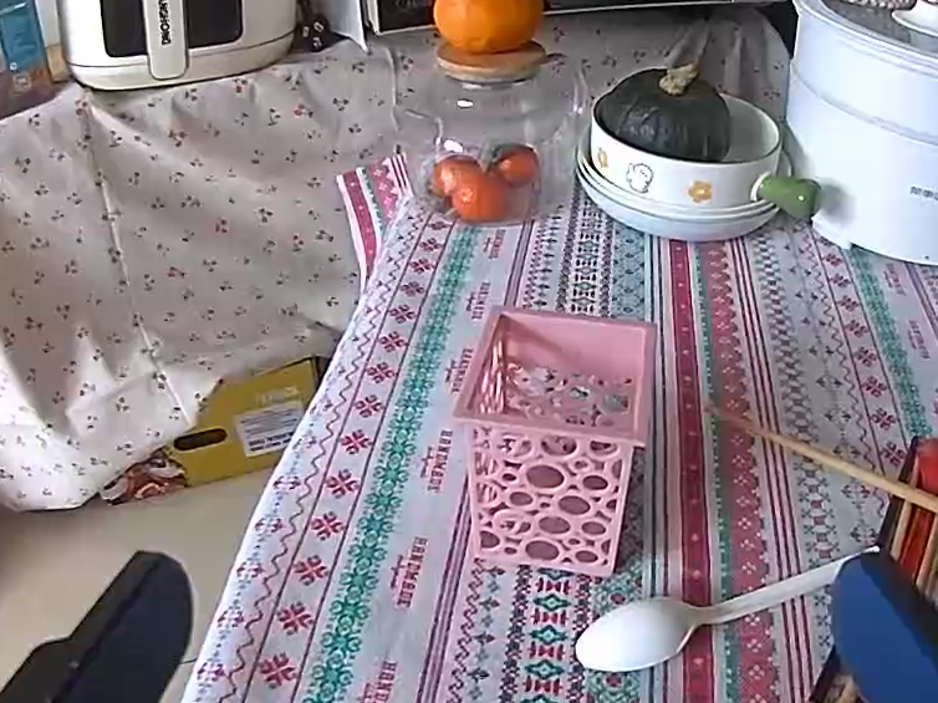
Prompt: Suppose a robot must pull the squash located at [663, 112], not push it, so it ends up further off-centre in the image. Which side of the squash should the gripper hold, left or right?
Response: Right

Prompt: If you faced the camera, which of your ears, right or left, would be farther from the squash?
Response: Right

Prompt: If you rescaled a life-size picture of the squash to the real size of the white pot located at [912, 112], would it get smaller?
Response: No

